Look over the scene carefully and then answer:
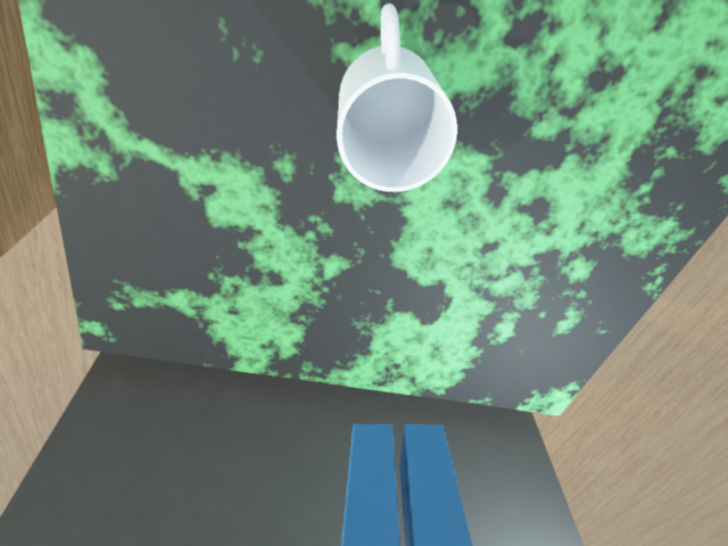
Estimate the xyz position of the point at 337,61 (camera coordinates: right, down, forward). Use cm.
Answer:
(-2.4, -18.9, 39.4)

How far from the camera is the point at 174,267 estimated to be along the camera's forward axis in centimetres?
52.5

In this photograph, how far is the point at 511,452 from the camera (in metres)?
0.736

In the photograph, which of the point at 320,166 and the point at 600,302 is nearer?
the point at 320,166

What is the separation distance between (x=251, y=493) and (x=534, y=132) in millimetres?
554

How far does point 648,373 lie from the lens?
5.729 feet

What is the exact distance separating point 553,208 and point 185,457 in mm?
565

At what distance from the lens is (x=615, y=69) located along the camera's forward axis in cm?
40.5

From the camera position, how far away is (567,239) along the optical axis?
51.6cm

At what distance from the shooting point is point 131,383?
2.178 feet

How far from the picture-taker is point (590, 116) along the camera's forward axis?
0.430 meters

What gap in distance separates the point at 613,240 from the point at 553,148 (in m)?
0.152

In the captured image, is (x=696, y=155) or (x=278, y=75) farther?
(x=696, y=155)

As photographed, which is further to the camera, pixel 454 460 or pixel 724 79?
pixel 454 460

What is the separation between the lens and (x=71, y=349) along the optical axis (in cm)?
157.8

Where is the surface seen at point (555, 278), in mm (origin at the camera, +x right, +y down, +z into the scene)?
(239, 6, 550)

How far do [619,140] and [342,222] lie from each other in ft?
0.971

